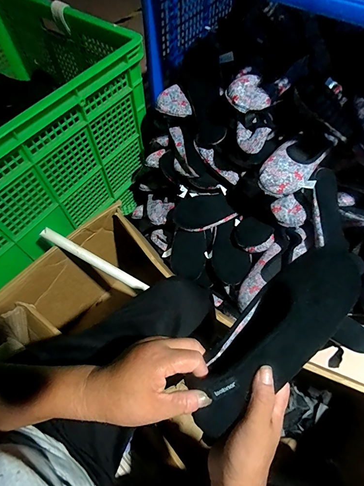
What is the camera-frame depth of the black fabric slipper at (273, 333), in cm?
32.3
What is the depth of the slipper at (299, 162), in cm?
65.7
